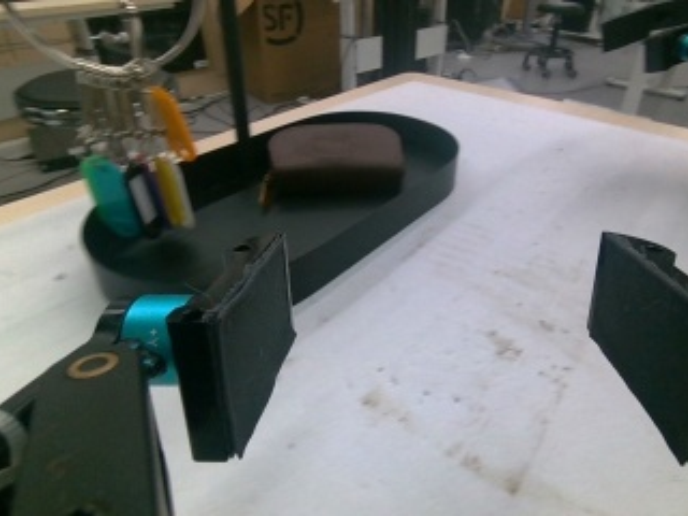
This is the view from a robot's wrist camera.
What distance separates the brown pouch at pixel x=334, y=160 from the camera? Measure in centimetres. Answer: 36.0 cm
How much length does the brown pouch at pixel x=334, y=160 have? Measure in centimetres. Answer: 10.3 cm
